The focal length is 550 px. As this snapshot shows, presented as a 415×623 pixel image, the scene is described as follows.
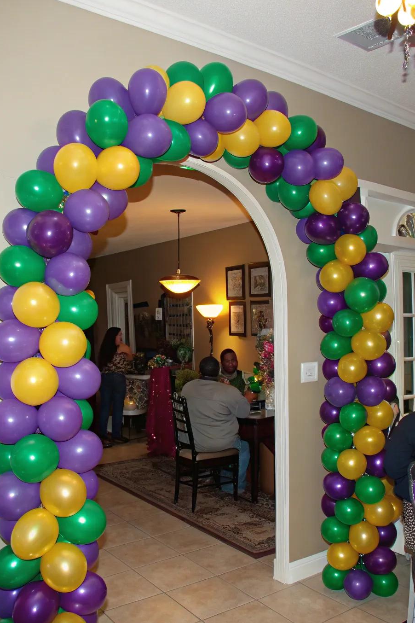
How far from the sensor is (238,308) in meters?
7.18

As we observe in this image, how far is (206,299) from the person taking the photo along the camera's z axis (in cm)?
777

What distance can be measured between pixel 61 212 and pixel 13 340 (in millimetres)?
542

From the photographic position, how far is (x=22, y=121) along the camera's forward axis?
2372 mm

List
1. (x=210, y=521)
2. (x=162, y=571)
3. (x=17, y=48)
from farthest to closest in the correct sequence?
(x=210, y=521), (x=162, y=571), (x=17, y=48)

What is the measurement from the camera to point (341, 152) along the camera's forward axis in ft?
11.9

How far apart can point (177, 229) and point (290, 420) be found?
4745 millimetres

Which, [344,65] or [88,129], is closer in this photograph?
[88,129]

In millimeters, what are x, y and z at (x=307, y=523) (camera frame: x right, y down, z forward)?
(617, 1305, 3345)

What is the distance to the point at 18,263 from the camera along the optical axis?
204 centimetres

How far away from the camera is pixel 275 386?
323 cm

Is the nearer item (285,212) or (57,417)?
(57,417)

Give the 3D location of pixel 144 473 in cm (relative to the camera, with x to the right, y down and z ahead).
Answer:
(-67, 171, 574)

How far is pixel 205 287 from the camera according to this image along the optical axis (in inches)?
306

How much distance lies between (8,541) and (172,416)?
4.26 metres

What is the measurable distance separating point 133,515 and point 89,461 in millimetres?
2693

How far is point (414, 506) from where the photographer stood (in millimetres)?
2194

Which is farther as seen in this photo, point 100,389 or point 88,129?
point 100,389

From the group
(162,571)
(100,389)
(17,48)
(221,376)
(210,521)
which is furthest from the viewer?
(100,389)

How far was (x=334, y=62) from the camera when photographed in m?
3.29

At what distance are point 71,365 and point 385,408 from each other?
1847 millimetres

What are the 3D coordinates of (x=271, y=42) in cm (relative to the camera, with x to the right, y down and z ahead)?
(36, -149, 307)

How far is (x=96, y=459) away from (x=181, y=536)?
88.3 inches
